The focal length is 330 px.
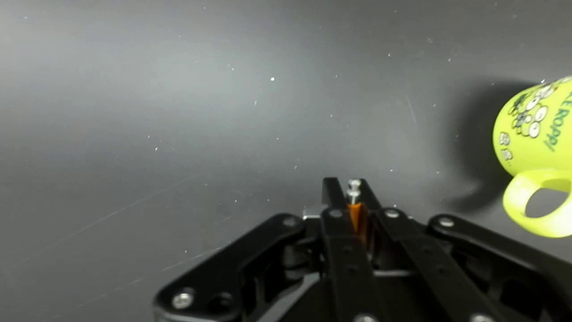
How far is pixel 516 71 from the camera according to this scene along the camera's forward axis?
27.2 centimetres

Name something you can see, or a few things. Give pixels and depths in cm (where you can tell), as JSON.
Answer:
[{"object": "mug", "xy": [534, 152], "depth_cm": 22.3}, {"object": "stick", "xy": [355, 213]}]

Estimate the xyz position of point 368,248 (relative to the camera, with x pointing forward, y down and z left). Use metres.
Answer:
(0.134, 0.035, -0.033)

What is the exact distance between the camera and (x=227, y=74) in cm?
28.7

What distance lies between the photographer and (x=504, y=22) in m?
0.27

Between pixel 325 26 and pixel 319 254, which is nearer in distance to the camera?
pixel 319 254

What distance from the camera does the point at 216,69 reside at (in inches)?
11.33

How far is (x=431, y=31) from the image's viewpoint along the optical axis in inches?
10.82

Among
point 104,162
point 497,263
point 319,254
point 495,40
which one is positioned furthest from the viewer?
point 104,162

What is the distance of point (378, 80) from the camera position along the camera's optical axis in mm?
279

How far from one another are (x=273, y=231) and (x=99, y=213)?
25.0cm

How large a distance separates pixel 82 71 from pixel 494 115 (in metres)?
0.36

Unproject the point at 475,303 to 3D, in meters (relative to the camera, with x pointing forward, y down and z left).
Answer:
(0.074, 0.032, -0.042)

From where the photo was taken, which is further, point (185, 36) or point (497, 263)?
point (185, 36)

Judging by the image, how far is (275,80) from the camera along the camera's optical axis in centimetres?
28.5

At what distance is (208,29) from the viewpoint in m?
0.29

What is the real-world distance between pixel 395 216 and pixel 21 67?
349 mm

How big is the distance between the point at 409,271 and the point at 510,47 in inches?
10.37
